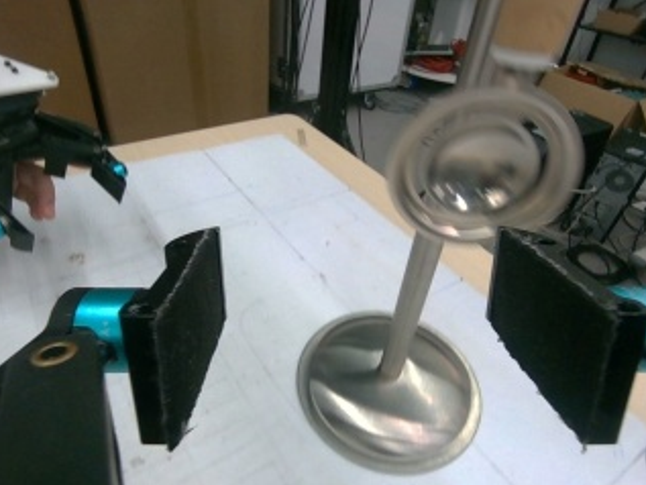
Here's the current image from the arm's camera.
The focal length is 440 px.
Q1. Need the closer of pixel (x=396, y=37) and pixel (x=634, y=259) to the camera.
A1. pixel (x=634, y=259)

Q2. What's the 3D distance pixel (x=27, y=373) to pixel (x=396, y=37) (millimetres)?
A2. 2749

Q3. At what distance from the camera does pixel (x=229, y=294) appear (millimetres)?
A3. 424

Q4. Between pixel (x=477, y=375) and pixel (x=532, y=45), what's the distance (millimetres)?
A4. 282

